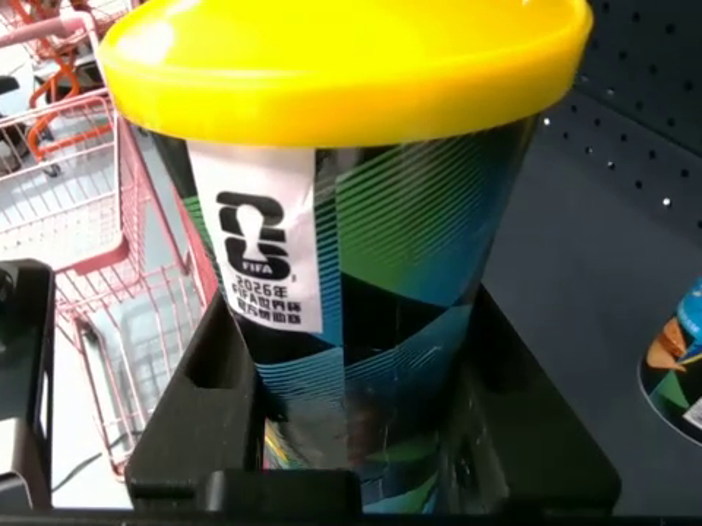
Range to the can seen at [350, 263]? Measure in cm. It may not be in the frame, in which case answer unknown.
6.4 cm
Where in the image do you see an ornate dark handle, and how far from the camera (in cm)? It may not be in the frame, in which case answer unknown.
unknown
